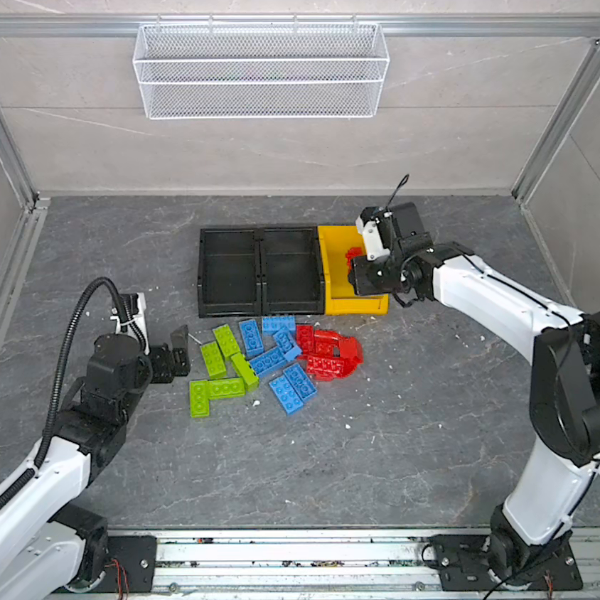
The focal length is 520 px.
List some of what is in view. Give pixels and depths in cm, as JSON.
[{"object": "white wire basket", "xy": [341, 78], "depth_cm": 95.8}, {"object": "green lego brick", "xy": [227, 342], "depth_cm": 96.3}]
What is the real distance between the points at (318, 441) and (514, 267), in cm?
57.8
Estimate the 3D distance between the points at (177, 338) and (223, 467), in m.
0.24
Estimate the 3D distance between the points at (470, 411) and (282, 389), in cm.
32.9
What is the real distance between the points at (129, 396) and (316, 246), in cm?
49.8
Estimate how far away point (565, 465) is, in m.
0.53
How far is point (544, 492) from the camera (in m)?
0.58
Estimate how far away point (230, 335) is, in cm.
97.2
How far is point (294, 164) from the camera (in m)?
1.21
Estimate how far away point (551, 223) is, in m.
1.19
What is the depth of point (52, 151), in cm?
117.1
